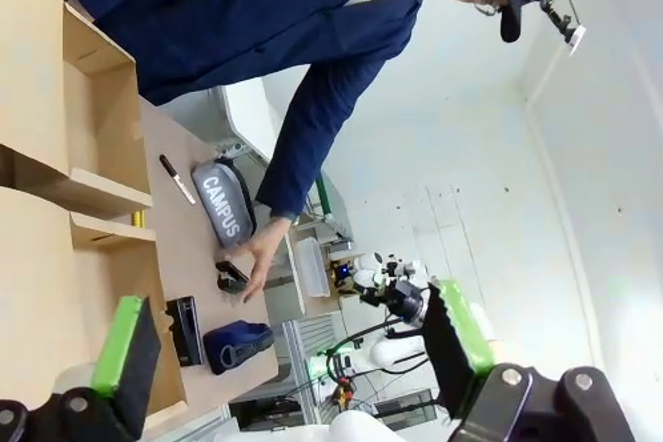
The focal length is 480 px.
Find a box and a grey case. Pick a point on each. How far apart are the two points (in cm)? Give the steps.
Box: at (41, 83), depth ≈ 46.6 cm
Grey case: at (221, 188), depth ≈ 107.3 cm
Offset in the image plane ≈ 18.5 cm
Depth offset = 107.3 − 46.6 = 60.7 cm
Total distance = √(offset in the image plane² + depth offset²) = √(18.5² + 60.7²) = 63.5 cm
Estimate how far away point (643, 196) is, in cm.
221.3
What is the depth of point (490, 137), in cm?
363.3
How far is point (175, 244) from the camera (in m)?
0.88
